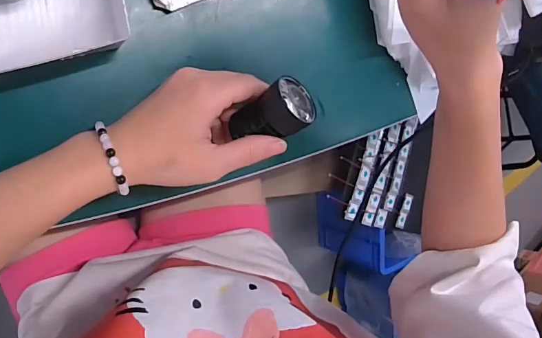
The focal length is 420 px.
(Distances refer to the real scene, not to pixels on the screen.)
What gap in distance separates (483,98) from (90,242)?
1.320 ft

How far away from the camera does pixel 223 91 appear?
0.250 meters

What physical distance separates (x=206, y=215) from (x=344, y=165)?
53.7cm

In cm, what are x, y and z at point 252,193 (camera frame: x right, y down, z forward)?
(-2.4, 3.3, 56.5)

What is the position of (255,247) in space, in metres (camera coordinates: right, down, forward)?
(-0.016, 0.094, 0.505)

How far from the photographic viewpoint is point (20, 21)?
23.0 cm

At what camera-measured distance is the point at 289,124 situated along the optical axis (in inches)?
10.51

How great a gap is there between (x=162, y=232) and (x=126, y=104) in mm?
270

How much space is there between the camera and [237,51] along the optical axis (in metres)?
0.316

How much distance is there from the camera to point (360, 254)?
120.0cm

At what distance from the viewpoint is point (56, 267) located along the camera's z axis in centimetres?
40.5

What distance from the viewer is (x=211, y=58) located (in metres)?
0.308

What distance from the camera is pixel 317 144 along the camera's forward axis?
1.215 ft

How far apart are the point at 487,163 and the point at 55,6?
30.6 cm

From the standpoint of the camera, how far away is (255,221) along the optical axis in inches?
22.07

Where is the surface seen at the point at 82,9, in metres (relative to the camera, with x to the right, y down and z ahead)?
(-0.127, -0.107, 0.250)
